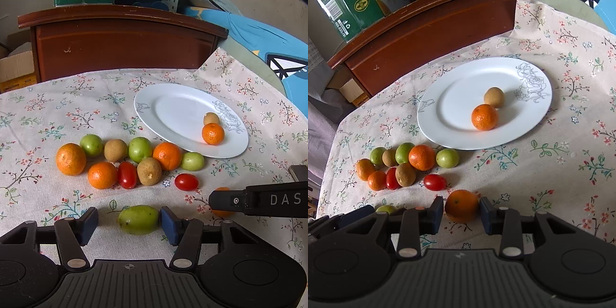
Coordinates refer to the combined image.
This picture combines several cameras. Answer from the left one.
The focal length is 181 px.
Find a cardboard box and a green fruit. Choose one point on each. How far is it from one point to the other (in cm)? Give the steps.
Cardboard box: pixel (14, 67), depth ≈ 36.7 cm
Green fruit: pixel (139, 220), depth ≈ 14.5 cm
Offset across the image ≈ 45.3 cm
Depth offset = 36.7 - 14.5 = 22.2 cm
Straight-line distance = sqrt(offset across the image^2 + depth offset^2) = sqrt(45.3^2 + 22.2^2) = 50.4 cm
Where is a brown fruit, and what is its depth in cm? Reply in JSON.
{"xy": [211, 119], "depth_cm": 25.5}
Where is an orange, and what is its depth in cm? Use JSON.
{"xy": [212, 134], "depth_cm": 22.9}
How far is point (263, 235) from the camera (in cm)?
16.2
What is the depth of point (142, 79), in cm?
35.0
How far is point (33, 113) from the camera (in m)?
0.27
